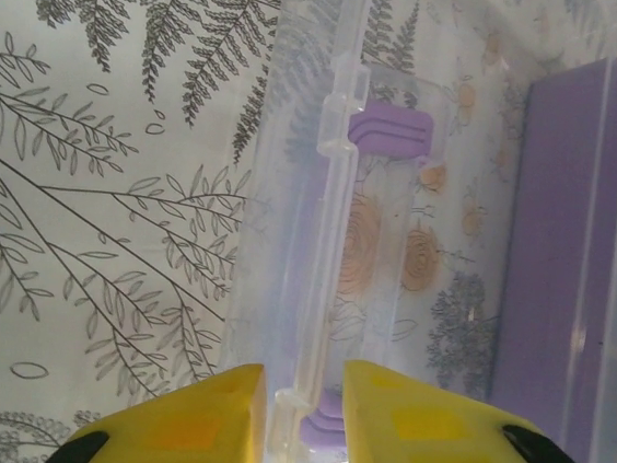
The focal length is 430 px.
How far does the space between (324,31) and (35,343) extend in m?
0.132

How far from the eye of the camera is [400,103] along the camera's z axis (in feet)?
0.566

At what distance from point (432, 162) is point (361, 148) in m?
0.044

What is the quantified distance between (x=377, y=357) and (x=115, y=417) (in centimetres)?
12.3

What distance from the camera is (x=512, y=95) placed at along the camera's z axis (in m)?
0.225

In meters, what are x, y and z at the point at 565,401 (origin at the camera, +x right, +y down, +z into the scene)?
(0.125, 0.083, 0.210)

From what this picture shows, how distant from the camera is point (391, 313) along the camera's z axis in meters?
0.177

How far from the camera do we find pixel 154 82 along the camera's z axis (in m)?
0.115

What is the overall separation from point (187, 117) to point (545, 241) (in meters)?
0.194

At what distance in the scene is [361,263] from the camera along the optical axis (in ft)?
0.542

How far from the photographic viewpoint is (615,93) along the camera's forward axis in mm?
205

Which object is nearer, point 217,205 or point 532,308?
point 217,205

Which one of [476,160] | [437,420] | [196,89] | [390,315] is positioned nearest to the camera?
[437,420]

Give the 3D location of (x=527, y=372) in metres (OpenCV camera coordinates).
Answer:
(0.115, 0.074, 0.224)

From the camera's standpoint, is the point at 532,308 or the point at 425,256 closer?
the point at 425,256

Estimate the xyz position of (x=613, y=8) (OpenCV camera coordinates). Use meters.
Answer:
(0.218, -0.160, 0.306)

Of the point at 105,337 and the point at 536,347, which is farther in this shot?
the point at 536,347

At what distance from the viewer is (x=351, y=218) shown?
6.34 inches

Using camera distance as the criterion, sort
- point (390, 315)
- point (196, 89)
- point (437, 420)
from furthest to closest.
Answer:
point (390, 315)
point (196, 89)
point (437, 420)

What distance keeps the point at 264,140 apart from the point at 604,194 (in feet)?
0.568

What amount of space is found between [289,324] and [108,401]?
0.183 feet

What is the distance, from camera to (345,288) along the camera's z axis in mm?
161

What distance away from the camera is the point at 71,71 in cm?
10.3
